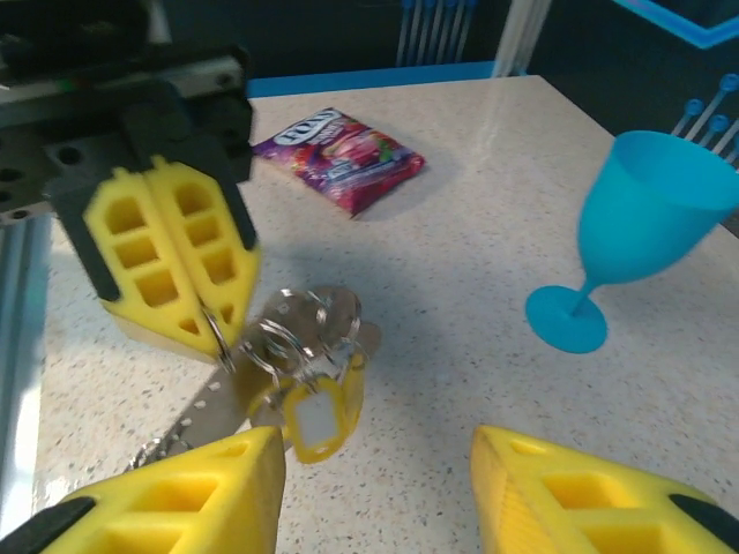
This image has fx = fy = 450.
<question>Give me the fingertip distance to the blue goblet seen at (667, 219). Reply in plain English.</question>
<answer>The gap between the jaw tips and the blue goblet seen at (667, 219) is about 0.261 meters.</answer>
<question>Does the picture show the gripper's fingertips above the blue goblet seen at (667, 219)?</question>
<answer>No.</answer>
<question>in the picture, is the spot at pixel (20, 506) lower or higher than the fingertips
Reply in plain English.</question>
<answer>In the picture, the spot at pixel (20, 506) appears lower than the fingertips.</answer>
